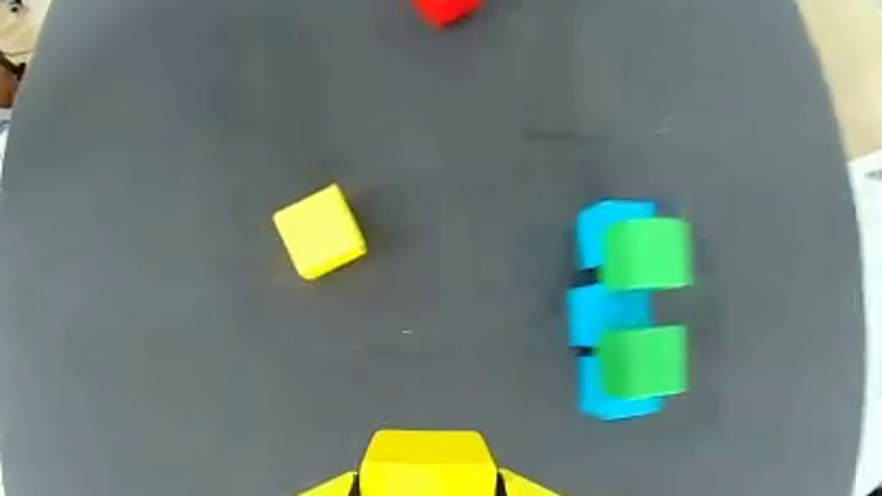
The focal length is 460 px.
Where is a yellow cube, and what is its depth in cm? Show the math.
Location: (321, 233)
Opposite edges: (286, 249), (353, 216)
Size in the image = √((353 − 286)² + (249 − 216)²) = 75 px
True size ≈ 3.2 cm
Distance from the camera = focal length × true size / size in the image = 460 × 3.2 / 75 = 19.6 cm
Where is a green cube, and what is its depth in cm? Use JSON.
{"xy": [639, 360], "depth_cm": 17.7}
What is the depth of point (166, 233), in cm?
20.6
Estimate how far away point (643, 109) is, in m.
0.245
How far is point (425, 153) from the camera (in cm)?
22.5
